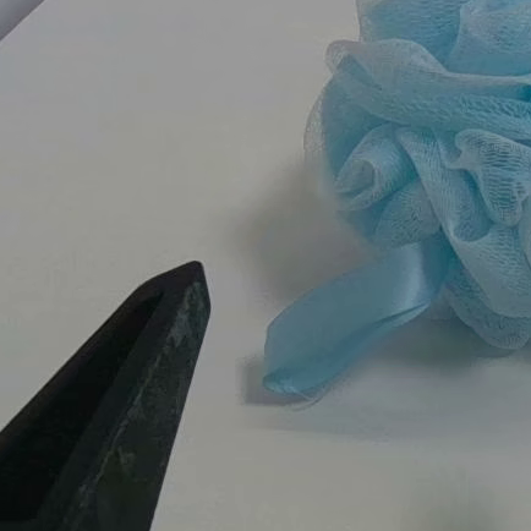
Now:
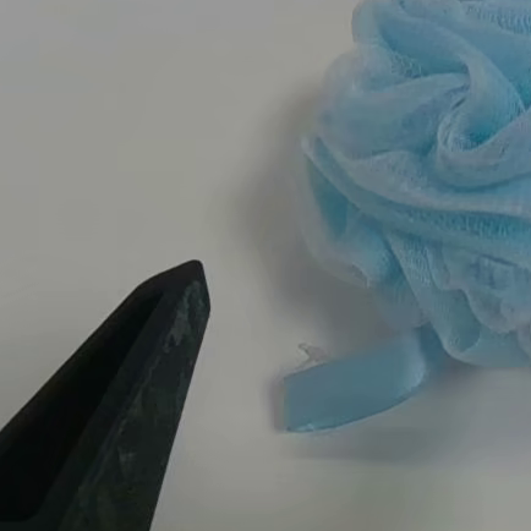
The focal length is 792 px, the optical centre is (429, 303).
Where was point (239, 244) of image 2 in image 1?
[237, 261]
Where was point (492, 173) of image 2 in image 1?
[509, 50]
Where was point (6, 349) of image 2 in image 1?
out of view
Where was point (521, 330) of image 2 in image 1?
out of view
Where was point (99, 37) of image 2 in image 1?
[131, 109]
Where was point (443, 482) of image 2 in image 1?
[432, 462]
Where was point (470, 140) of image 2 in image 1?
[489, 31]
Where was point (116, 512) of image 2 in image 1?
on the gripper
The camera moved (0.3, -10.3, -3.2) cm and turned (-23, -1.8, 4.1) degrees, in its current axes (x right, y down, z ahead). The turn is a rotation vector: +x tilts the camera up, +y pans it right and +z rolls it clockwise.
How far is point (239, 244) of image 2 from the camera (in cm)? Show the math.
Match in image 1: (237, 261)
Lens distortion: small
With the camera's turn undone = (237, 261) rotated by (23, 1.8, -4.1) degrees = (229, -67)
Shift in y = -67 - 244 = -311 px
Pixels from centre = -67 - 303 = -370 px
Depth = (focal length · move down - pixels from centre · move ahead) / shift = (792 · (-10.3) - (-370) · (-3.2)) / (-311) = (-8157.6 - 1184) / (-311) = -9341.6 / (-311) = 30.0 cm
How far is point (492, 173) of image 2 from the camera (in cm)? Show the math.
Match in image 1: (509, 50)
Lens distortion: small
With the camera's turn undone = (509, 50) rotated by (23, 1.8, -4.1) degrees = (522, -389)
Shift in y = -389 - 173 = -562 px
Pixels from centre = -389 - 303 = -692 px
Depth = (focal length · move down - pixels from centre · move ahead) / shift = (792 · (-10.3) - (-692) · (-3.2)) / (-562) = (-8157.6 - 2214.4) / (-562) = -10372 / (-562) = 18.5 cm
